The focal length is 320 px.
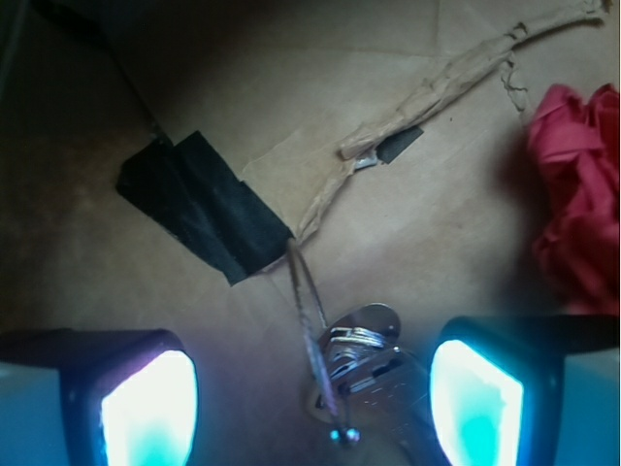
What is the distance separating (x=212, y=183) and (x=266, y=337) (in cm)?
5.1

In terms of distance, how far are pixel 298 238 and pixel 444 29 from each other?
0.242 ft

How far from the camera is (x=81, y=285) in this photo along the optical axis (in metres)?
0.110

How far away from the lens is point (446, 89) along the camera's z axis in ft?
0.284

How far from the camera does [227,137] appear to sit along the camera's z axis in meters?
0.098

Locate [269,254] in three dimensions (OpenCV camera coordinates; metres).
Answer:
(-0.008, 0.005, 0.098)

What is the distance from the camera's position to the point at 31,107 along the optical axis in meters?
0.111

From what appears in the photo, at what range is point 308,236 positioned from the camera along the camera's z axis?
9.6cm

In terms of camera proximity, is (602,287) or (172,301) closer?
(602,287)

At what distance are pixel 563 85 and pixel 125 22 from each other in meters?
0.136

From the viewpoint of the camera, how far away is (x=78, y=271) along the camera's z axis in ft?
0.359

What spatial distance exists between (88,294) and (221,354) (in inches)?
2.06

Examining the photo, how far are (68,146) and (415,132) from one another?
11.6cm

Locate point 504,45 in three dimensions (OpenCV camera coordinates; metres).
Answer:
(0.059, -0.054, 0.084)

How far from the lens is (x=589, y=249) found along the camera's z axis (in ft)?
0.246

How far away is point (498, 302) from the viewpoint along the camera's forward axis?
3.59 inches

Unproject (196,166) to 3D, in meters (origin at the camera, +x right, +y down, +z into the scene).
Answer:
(-0.031, -0.022, 0.100)

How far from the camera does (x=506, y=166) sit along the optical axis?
8.8 centimetres

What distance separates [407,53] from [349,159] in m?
0.035

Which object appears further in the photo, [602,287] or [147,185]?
[147,185]
